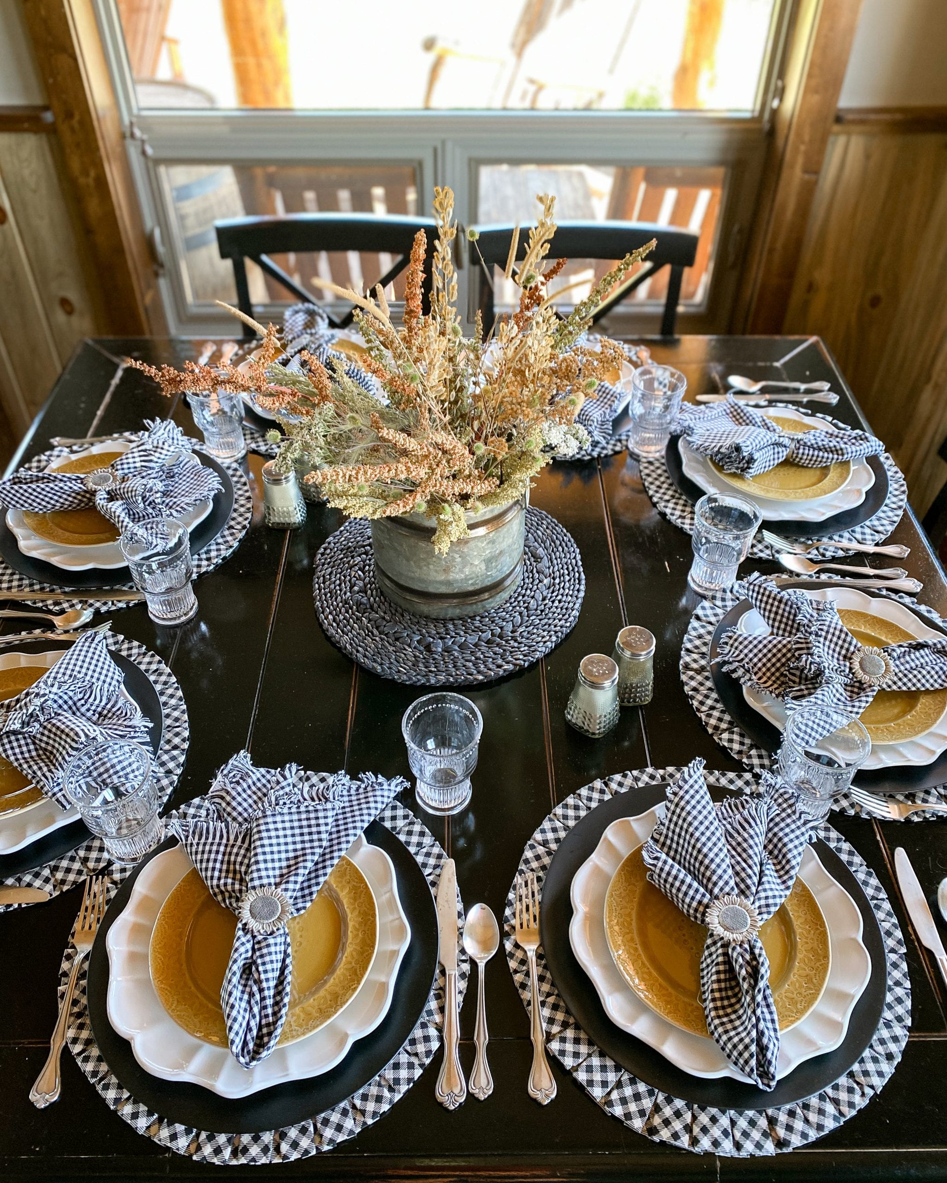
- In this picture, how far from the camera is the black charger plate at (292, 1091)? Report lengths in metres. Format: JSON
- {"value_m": 1.22}
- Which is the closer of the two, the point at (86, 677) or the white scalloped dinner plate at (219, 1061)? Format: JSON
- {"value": "white scalloped dinner plate at (219, 1061)"}
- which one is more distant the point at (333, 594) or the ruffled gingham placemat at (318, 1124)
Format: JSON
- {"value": "point at (333, 594)"}
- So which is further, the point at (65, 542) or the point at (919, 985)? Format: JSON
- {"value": "point at (65, 542)"}
